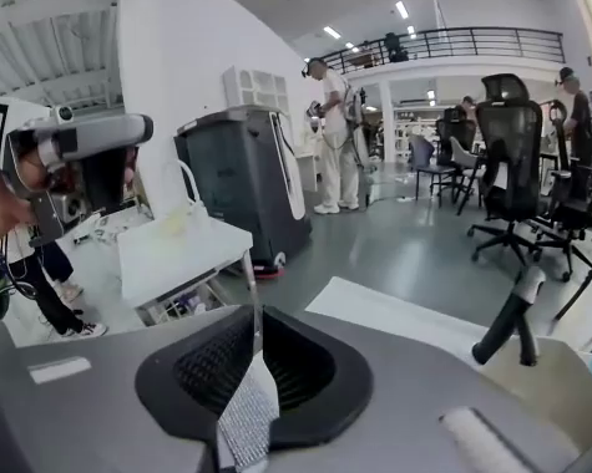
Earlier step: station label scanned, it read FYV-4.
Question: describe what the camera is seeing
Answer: A wide-angle view of a bright indoor workspace with a grey floor, a dark boxy unit, a white table, office chairs and several people, with grey equipment and a textured silvery piece over a dark opening up close.

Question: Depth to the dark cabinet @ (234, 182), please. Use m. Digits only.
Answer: 0.97

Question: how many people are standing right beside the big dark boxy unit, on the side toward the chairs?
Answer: One person is standing there.

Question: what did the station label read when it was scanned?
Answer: The station label read FYV-4.

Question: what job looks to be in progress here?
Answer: It isn't clear from this one frame, though people are standing around working with equipment in a lab-like space.

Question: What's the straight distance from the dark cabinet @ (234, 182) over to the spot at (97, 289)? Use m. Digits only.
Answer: 2.19

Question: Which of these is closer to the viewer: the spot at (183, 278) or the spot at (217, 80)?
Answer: spot at (183, 278)

